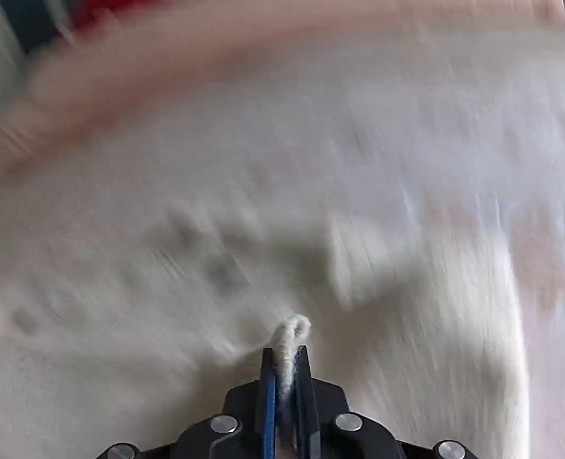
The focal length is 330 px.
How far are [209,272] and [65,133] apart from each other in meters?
0.635

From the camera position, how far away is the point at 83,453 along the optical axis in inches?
6.30

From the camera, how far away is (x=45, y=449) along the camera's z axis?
0.166 m

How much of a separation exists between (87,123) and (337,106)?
544mm

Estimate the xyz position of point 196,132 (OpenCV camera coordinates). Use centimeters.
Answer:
(-13.3, -15.4, 49.1)

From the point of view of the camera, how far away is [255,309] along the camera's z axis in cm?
21.6

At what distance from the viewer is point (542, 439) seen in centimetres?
10.4

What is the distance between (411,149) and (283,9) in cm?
50.0

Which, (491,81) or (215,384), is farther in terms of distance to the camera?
(491,81)

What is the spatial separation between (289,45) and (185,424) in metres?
0.677

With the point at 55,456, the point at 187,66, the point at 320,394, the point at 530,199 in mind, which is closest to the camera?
the point at 320,394

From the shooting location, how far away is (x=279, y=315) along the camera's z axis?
20.6 cm

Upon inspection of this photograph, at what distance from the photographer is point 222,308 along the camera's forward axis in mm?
225

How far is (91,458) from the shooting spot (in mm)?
156

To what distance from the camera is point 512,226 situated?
20.9 cm

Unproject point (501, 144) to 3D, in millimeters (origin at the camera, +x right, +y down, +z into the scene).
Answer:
(227, -98, 285)

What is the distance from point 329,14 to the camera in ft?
1.991

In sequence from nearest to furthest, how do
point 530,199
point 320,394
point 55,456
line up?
1. point 320,394
2. point 55,456
3. point 530,199

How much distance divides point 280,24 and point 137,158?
0.401 metres

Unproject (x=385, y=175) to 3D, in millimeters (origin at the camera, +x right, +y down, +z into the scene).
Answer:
(93, -51, 288)

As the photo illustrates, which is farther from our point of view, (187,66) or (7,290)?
(187,66)

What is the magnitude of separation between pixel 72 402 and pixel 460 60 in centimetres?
73.4

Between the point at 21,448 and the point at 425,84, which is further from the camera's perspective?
the point at 425,84
